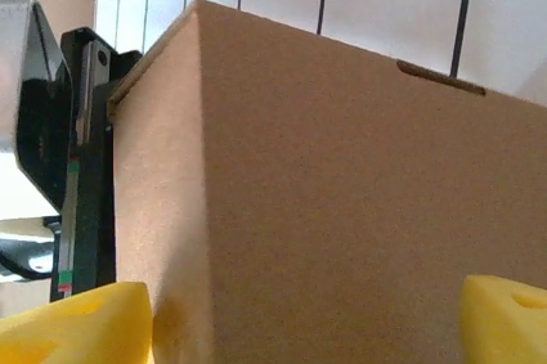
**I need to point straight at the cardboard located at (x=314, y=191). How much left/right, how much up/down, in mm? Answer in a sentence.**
For the TCP to aim directly at the cardboard, the required in-plane correction is 2 mm right and 14 mm up.

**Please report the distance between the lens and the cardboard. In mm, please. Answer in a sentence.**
The estimated depth of the cardboard from the camera is 101 mm.

